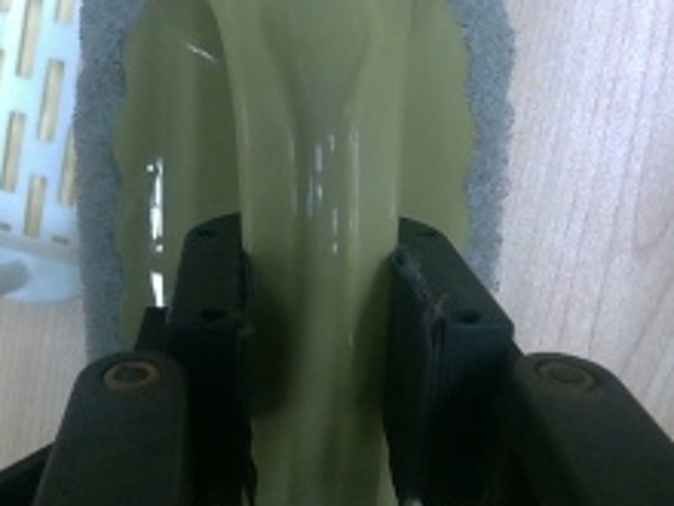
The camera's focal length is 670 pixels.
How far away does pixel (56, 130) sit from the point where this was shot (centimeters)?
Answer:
Approx. 17.3 centimeters
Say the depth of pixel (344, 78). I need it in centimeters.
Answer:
Approx. 9.2 centimeters
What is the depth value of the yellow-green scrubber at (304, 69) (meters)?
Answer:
Approx. 0.092 meters
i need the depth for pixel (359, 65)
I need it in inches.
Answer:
Approx. 3.7 inches
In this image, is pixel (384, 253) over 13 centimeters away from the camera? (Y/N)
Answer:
N
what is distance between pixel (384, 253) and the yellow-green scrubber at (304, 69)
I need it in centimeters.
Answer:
Approx. 2.8 centimeters
